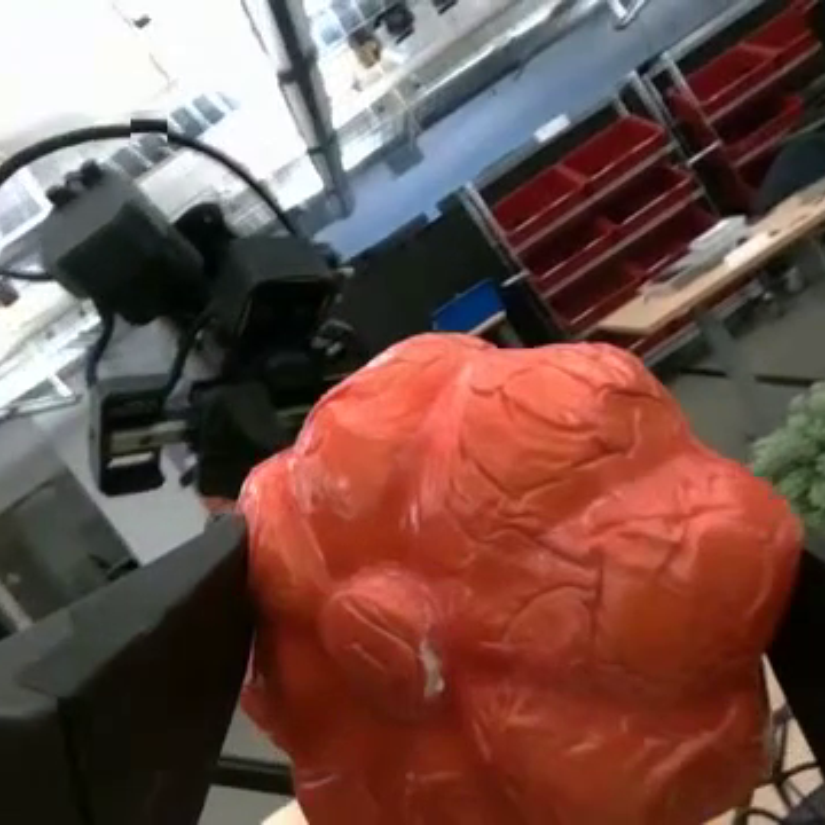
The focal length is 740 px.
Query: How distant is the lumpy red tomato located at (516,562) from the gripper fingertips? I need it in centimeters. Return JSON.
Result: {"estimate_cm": 2.8}
